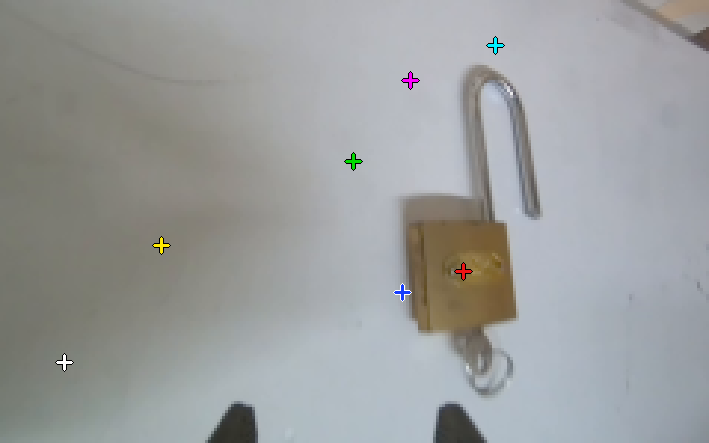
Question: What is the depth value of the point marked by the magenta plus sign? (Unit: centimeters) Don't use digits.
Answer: twenty centimetres

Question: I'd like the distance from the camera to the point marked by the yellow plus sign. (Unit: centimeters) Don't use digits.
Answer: fourteen centimetres

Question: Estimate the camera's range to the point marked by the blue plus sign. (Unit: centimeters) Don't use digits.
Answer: eighteen centimetres

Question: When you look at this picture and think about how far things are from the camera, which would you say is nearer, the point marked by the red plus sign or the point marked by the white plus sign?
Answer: the point marked by the white plus sign

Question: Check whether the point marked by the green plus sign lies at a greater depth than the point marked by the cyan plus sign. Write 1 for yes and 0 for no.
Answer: 0

